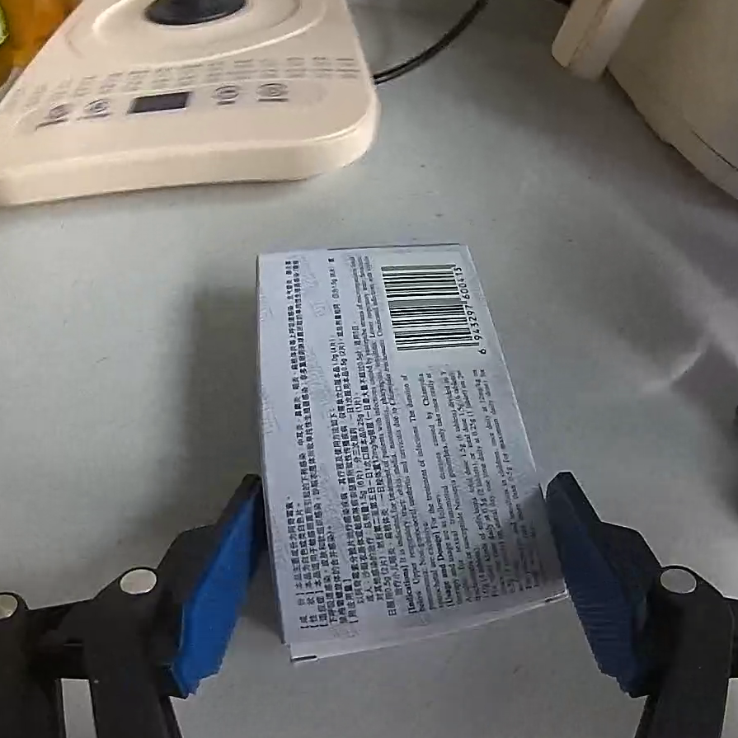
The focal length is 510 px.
Please report the distance between the lens and the pale counter at x=37, y=402. Report lengths in cm. Number only. If it isn't there, say 'missing'. 12.2
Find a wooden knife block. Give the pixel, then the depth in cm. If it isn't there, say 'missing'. missing
